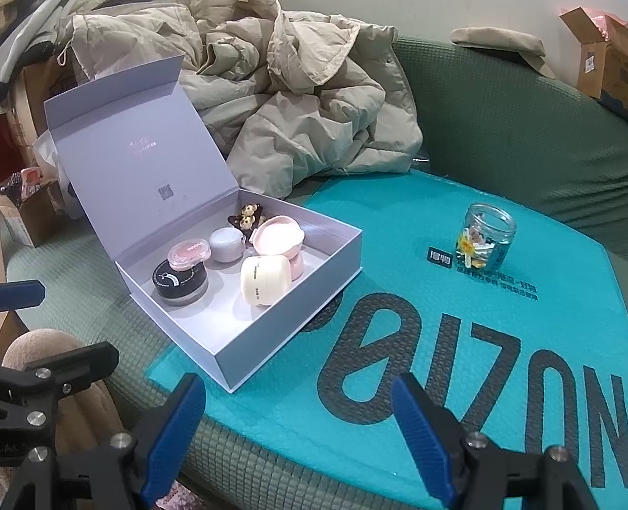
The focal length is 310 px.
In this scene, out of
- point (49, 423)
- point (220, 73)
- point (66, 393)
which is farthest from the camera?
point (220, 73)

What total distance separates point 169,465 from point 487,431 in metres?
0.282

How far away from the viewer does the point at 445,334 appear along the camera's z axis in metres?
0.321

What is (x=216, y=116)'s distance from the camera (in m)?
0.481

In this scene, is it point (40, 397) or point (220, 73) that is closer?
point (40, 397)

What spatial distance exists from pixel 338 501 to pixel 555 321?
364 mm

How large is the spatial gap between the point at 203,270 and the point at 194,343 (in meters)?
0.122

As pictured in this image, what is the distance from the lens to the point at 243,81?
0.508 metres

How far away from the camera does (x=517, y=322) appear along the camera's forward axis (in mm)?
335

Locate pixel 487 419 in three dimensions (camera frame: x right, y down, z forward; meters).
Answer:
(0.171, 0.152, 0.238)

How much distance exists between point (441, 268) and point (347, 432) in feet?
0.867

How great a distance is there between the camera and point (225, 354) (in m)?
0.236

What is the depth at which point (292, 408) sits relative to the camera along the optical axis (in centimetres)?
25.2

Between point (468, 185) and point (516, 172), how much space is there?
0.413ft

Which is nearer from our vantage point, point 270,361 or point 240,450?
point 240,450

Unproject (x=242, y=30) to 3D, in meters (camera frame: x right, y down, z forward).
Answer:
(-0.134, -0.461, 0.502)

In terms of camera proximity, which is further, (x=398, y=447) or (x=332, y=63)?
(x=332, y=63)

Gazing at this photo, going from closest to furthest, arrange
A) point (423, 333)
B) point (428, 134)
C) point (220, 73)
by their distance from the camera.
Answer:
point (423, 333) < point (220, 73) < point (428, 134)

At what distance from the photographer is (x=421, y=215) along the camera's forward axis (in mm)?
519

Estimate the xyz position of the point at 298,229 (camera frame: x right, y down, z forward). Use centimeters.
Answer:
(-1.8, -2.9, 36.0)

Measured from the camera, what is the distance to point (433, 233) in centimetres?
47.6

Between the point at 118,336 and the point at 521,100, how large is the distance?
83.2 centimetres

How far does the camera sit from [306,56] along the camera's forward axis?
1.695ft
